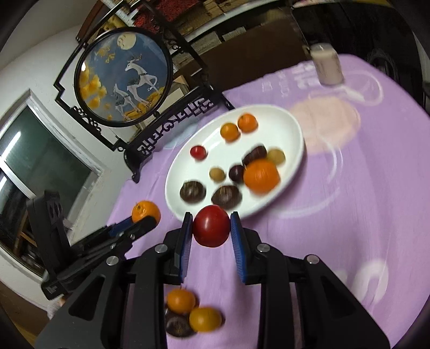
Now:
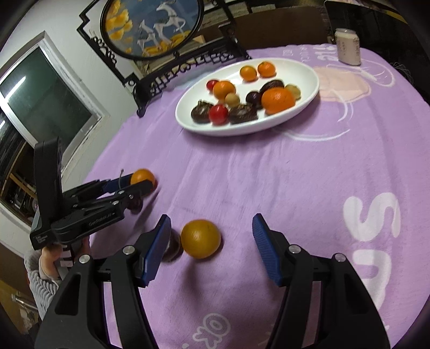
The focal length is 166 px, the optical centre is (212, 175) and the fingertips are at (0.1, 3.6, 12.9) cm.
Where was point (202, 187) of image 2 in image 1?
[201, 271]
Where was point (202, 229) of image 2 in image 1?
[203, 315]
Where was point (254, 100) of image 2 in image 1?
[237, 176]
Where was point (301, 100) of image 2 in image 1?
[286, 165]
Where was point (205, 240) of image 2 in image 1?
[207, 322]
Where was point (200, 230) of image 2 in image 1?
[202, 316]
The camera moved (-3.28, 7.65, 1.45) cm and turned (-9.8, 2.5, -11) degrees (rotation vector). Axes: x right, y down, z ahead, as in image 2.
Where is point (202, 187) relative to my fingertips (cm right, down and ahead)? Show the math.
Same point in image 1: (201, 271)
Lens distortion: too large to triangulate
Estimated depth ≈ 20.1 cm
Right of the camera = (x - centre x) × depth / focal length = (202 - 212) × 20.1 / 166 = -1.2 cm
Down from the camera = (y - centre y) × depth / focal length = (187 - 175) × 20.1 / 166 = 1.5 cm
Offset = (right, down, depth) - fingertips = (-1.2, 1.5, 20.1) - (0.1, 3.6, 12.9) = (-1.3, -2.1, 7.2) cm
Would the fingertips close on that exact spot? no
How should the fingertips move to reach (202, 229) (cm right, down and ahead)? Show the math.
Same point in image 1: (203, 315)
Lens distortion: too large to triangulate
Estimated depth ≈ 13.6 cm
Right of the camera ≈ -0.9 cm
Down from the camera ≈ 4.6 cm
Offset = (right, down, depth) - fingertips = (-0.9, 4.6, 13.6) - (0.1, 3.6, 12.9) = (-1.0, 1.0, 0.7) cm
Would the fingertips close on that exact spot? maybe
